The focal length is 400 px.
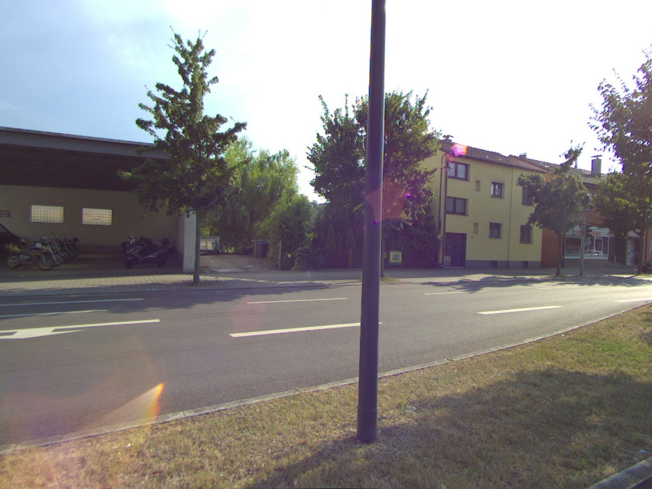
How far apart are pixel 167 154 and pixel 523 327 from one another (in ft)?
40.1

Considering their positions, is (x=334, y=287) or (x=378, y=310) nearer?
(x=378, y=310)

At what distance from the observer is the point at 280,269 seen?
19242mm

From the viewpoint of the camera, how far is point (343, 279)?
16242mm

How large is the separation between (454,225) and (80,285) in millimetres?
20998

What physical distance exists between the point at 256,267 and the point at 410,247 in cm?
1002

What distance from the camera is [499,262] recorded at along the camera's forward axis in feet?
92.8

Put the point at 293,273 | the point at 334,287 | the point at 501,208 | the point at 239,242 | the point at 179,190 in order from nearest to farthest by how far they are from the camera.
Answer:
the point at 334,287
the point at 179,190
the point at 293,273
the point at 501,208
the point at 239,242

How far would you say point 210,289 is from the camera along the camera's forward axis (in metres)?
12.5

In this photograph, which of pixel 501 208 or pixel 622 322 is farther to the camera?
pixel 501 208

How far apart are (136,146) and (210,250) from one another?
14.3 metres

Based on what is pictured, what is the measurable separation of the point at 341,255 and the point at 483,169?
12.3 m

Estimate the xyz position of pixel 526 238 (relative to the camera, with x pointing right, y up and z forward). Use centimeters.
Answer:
(1524, 43, 2998)

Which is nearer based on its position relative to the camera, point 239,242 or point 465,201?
point 465,201

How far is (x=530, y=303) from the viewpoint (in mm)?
10523

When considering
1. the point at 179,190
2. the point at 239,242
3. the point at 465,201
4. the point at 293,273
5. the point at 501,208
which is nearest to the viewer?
the point at 179,190

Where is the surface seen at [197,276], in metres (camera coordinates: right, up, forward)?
(-4.89, -1.18, 15.41)

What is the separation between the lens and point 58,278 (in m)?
13.8

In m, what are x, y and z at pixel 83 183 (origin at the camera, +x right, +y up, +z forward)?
(-17.40, 4.20, 29.41)

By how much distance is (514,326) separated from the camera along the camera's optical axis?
7.46 m

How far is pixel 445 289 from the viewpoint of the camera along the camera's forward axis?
1369cm

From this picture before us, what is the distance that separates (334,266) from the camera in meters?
21.4

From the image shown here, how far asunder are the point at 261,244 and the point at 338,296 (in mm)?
13770
